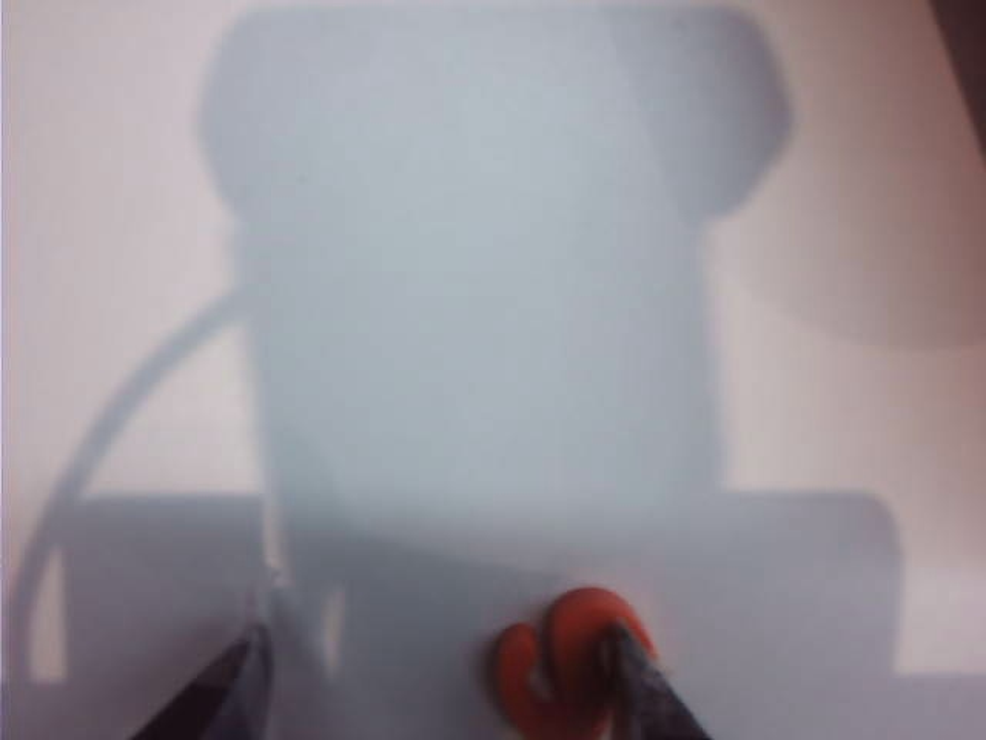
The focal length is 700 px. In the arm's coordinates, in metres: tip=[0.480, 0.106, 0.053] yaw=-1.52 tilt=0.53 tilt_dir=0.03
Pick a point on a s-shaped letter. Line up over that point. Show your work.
S-shaped letter: pixel (563, 668)
Going straight down, the gripper lands at: (444, 607)
Offset right in the picture ≈ 0.019 m
Offset up in the picture ≈ -0.007 m
Picture right, in the arm's axes = (cos(yaw), sin(yaw)) = (cos(-1.52), sin(-1.52)) = (0.051, -0.999)
Picture up, in the arm's axes = (-sin(yaw), cos(yaw)) = (0.999, 0.051)
Move = offset right × picture right + offset up × picture up = 0.019 × (0.051, -0.999) + (-0.007) × (0.999, 0.051) = (-0.006, -0.019) m
Goal = tip + move = (0.480, 0.106) + (-0.006, -0.019) = (0.474, 0.087) m
Distance to move = √((-0.006)² + (-0.019)²) = 0.01992 m
Lined up before moving (within 0.02 m)? 0.01992 < 0.02, so yes
